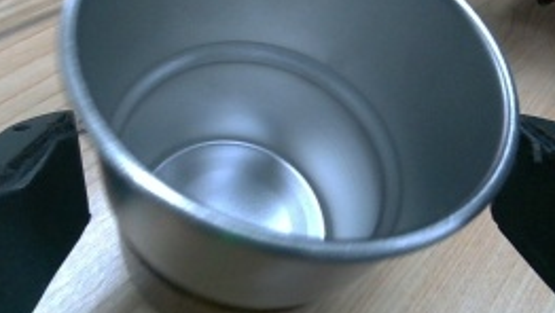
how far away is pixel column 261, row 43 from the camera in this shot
0.118 meters
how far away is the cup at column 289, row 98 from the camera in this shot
0.118 meters
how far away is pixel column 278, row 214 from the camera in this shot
0.129 meters
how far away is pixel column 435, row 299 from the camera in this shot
0.150 meters
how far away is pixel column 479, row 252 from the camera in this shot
0.163 meters
